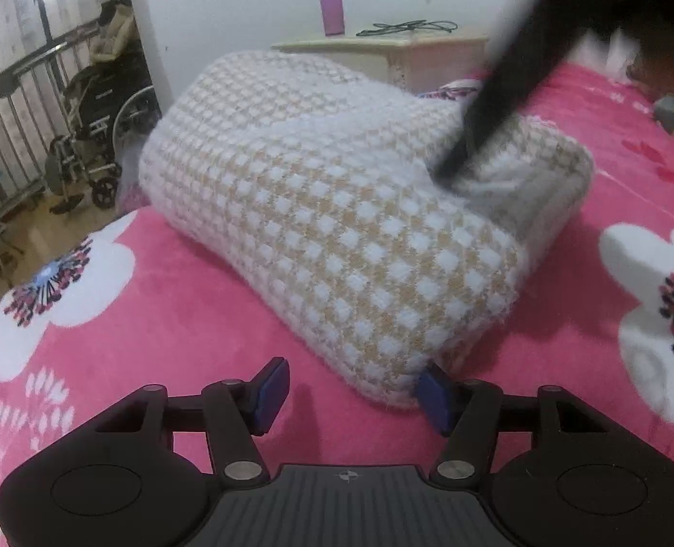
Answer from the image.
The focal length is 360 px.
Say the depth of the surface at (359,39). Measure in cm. 72.9 centimeters
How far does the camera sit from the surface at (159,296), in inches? 9.6 inches
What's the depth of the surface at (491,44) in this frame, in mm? 808 millimeters
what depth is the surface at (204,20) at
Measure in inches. 35.1 inches
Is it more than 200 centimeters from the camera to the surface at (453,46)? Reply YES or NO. NO
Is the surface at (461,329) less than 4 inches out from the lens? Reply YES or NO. NO
